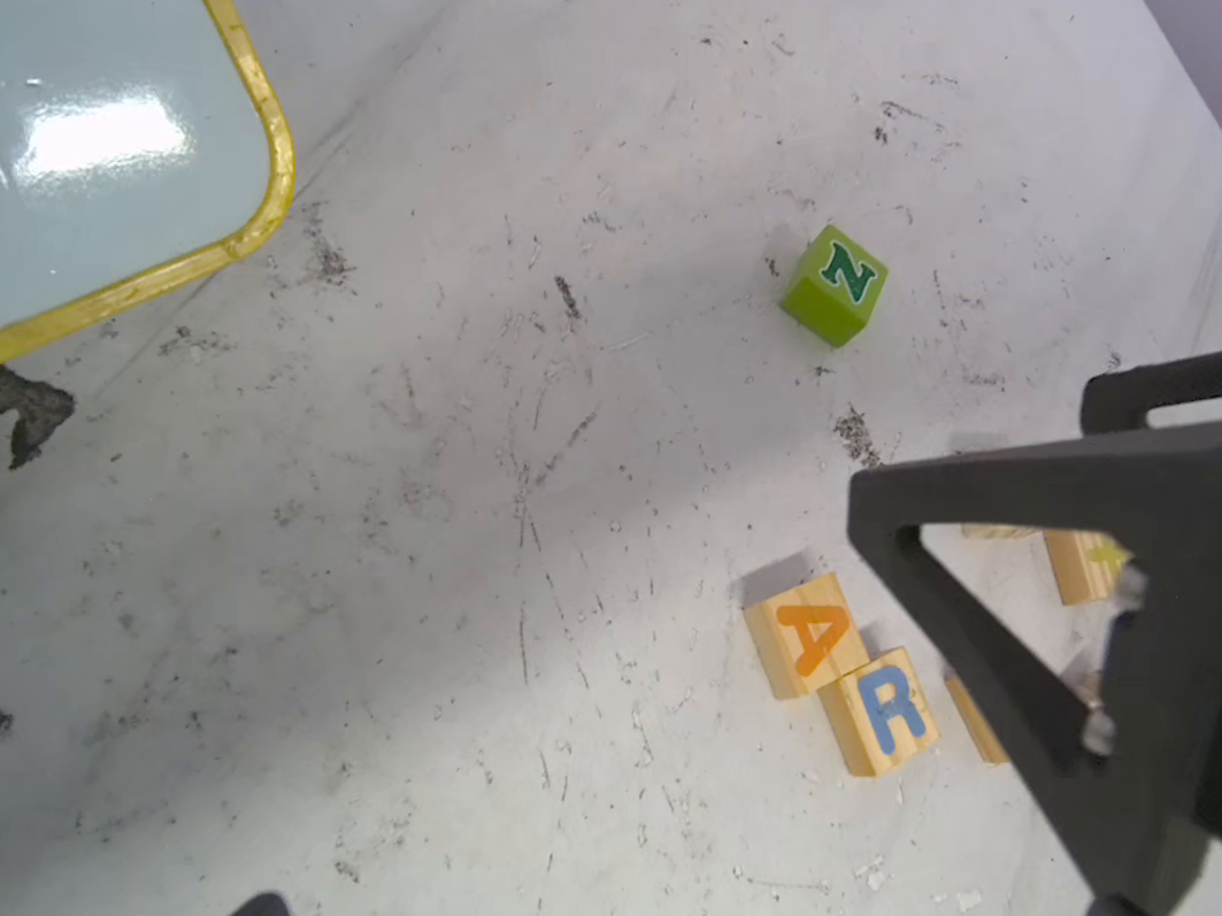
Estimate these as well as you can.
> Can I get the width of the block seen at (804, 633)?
32 millimetres.
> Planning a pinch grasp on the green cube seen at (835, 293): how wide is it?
32 millimetres.
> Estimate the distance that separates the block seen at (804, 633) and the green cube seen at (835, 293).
118 millimetres.
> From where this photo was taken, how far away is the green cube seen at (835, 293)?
283 millimetres.
